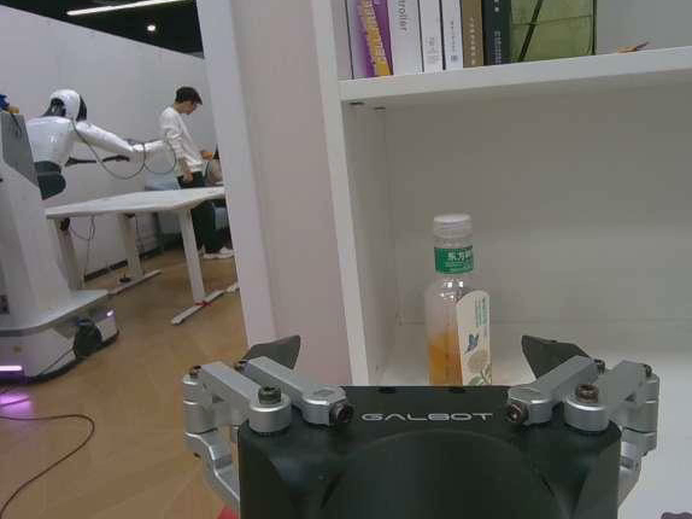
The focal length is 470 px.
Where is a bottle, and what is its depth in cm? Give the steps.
Pixel: (457, 303)
Opposite edges: (424, 300), (488, 299)
Size in the image = √((488 - 424)² + (300 - 299)²) = 64 px
Real size ≈ 6.7 cm
Distance from the camera = focal length · real size / size in the image = 470 · 6.7 / 64 = 49.2 cm
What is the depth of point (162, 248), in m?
4.939
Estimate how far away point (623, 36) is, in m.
0.606
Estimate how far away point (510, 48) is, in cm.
46.9
